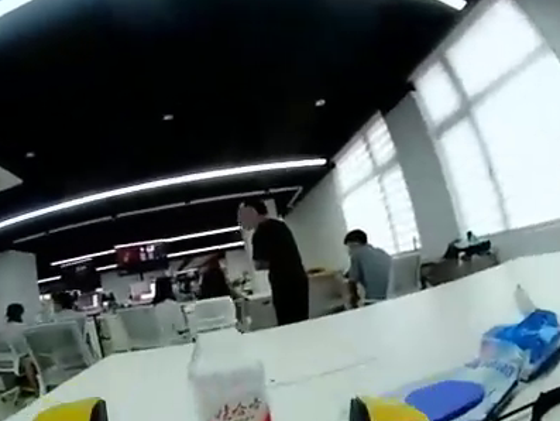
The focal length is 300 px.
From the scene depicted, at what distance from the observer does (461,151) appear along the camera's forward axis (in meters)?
2.626

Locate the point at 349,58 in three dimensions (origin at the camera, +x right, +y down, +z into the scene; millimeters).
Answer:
(866, -1828, 3185)

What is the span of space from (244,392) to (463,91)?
3.263m

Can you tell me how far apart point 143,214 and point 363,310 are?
195.01 inches

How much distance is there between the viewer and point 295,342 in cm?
74.8

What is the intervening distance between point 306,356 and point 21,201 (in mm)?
5302

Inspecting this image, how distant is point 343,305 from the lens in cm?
314.3

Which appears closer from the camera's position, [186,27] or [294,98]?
[186,27]

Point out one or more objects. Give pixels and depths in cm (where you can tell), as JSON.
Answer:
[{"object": "blue tissue pack", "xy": [526, 336]}, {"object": "white table", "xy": [354, 358], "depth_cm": 52.3}, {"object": "bottle", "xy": [230, 400], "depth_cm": 16.9}]

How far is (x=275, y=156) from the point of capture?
17.133ft

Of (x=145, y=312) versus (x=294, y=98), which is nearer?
(x=145, y=312)

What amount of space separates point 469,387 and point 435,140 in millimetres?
3300

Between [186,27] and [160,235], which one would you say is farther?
[160,235]

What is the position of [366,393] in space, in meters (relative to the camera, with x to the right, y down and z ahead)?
(0.132, 0.248, 0.353)

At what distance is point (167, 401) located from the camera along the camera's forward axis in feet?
1.355

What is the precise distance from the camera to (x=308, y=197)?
636.0 cm

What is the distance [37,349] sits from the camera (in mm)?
1274

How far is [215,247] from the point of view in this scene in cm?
535.3
